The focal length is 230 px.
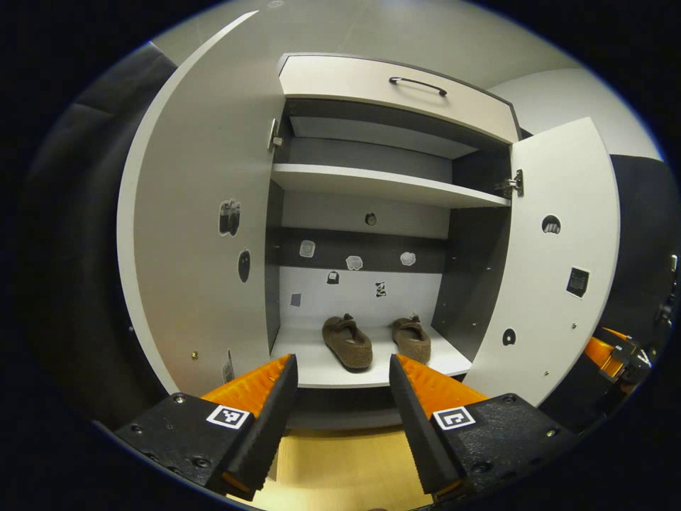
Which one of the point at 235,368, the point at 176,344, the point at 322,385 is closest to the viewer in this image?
the point at 176,344

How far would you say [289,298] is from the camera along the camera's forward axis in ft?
2.06

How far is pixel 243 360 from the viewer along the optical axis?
0.23m

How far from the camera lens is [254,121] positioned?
199 mm

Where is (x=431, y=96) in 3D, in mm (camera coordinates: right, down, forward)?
(169, -342, 302)

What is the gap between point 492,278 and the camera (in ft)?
1.36

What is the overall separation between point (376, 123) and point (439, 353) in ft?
2.10

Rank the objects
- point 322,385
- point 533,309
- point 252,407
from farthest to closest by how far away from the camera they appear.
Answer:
point 322,385
point 533,309
point 252,407

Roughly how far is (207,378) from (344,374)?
0.36m

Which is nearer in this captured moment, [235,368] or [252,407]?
[252,407]

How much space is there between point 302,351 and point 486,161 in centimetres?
69.4

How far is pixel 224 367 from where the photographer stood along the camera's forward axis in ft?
0.56

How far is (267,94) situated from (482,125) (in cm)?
39.7

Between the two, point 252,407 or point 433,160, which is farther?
point 433,160

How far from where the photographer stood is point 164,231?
9.7 cm

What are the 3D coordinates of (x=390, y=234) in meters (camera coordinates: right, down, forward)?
(0.137, -0.065, 0.609)

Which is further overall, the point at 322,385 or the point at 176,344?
the point at 322,385

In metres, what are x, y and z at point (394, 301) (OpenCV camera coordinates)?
(0.163, 0.159, 0.656)

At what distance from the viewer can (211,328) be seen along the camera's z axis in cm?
15.7

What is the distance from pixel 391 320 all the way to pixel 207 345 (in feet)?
1.99

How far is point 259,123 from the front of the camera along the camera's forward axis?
0.21m

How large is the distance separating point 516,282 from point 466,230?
227 mm

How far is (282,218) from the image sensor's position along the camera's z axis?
1.889 feet
